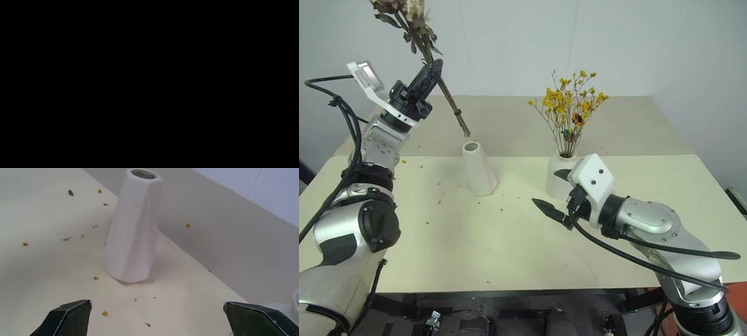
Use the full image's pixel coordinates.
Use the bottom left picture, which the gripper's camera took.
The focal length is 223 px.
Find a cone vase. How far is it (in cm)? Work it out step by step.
Position in the image: (133, 223)
Endpoints: (124, 281), (144, 169)
Span in the image = sqrt((144 - 124)^2 + (281 - 169)^2) = 114 px
True span: about 14.9 cm
Depth = focal length * true span / span in the image = 223 * 14.9 / 114 = 29.1 cm
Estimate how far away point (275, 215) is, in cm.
62.6
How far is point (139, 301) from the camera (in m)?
0.317
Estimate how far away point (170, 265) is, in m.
0.389
